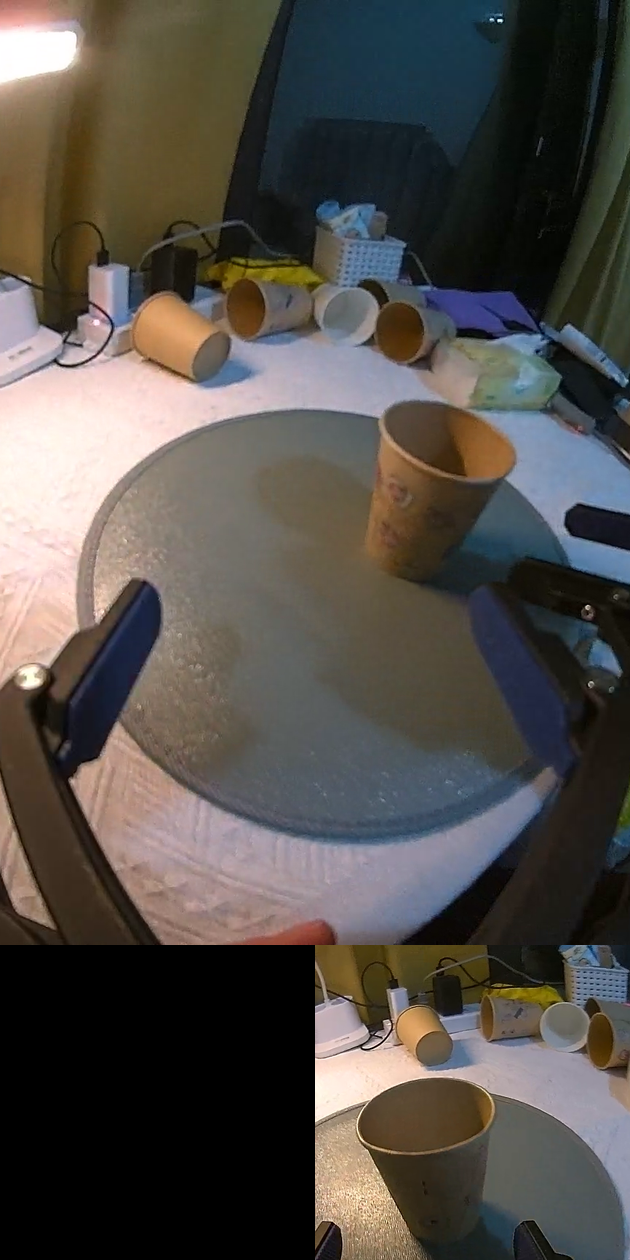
### what is the distance from camera to the desk lamp @ 332,1028 minus the distance to the point at 557,1008
8.2cm

### Find the distance between the white basket @ 596,978 and the camera.
43.4cm

### What depth would a depth sensor at the camera report for the point at 441,956?
49.1cm

### the brown paper cup @ 432,1162 further than 31cm from cam
no

### What's the camera depth reading for the point at 375,1215?
19.9cm

